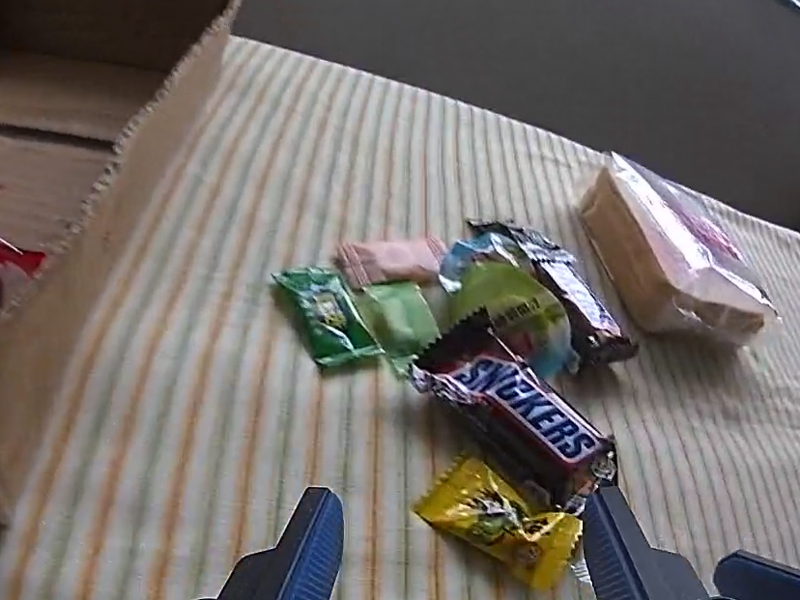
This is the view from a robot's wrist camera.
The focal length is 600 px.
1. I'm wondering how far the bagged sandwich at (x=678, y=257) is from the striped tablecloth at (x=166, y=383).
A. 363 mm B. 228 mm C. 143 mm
B
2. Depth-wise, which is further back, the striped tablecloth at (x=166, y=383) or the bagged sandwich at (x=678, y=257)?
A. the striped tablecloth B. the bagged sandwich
B
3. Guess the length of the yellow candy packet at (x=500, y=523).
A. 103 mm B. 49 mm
B
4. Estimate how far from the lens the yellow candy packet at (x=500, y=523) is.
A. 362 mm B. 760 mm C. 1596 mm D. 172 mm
D
